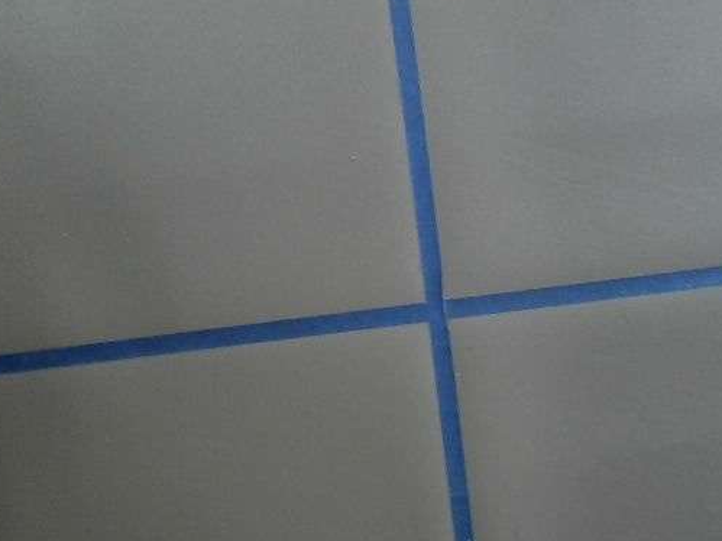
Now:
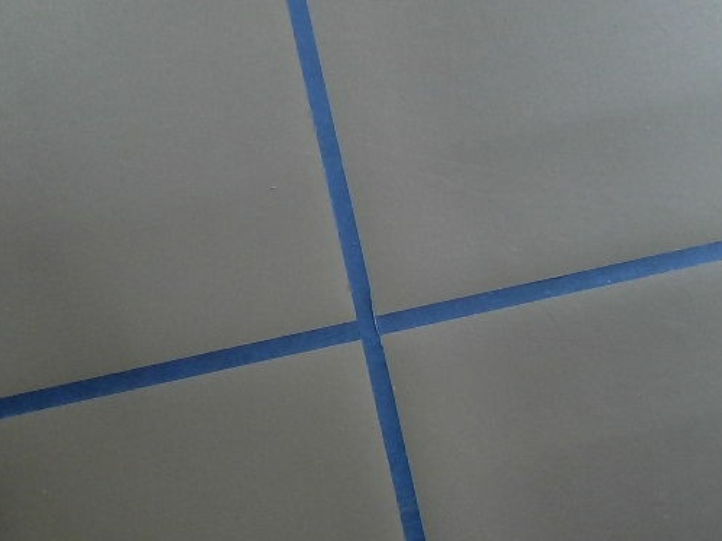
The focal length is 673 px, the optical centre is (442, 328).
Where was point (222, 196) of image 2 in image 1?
[299, 161]
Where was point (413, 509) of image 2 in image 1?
[463, 495]
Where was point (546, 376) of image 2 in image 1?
[611, 378]
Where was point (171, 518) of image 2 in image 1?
[227, 479]
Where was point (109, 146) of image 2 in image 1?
[189, 100]
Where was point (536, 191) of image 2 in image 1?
[624, 185]
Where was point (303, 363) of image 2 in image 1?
[367, 341]
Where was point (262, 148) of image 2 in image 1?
[344, 115]
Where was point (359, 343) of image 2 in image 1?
[425, 326]
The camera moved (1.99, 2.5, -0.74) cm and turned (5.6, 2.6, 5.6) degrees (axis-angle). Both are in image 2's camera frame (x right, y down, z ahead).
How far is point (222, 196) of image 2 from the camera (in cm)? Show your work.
In image 1: (299, 161)
Lens distortion: small
Without the rotation = (299, 161) rotated by (-5.6, -2.6, -5.6) degrees = (257, 244)
Parallax in y = 244 - 196 = 48 px
Pixels from centre = 244 - 328 = -84 px
Depth = (focal length × move down - pixels from centre × move ahead) / parallax = (673 × 2.5 - (-84) × (-0.74)) / 48 = (1682.5 - 62.16) / 48 = 1620.34 / 48 = 33.8 cm
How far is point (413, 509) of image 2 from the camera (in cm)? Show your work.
In image 1: (463, 495)
Lens distortion: small
Without the rotation = (463, 495) rotated by (-5.6, -2.6, -5.6) degrees = (453, 565)
Parallax in y = 565 - 509 = 56 px
Pixels from centre = 565 - 328 = 237 px
Depth = (focal length × move down - pixels from centre × move ahead) / parallax = (673 × 2.5 - 237 × (-0.74)) / 56 = (1682.5 - (-175.38)) / 56 = 1857.88 / 56 = 33.2 cm
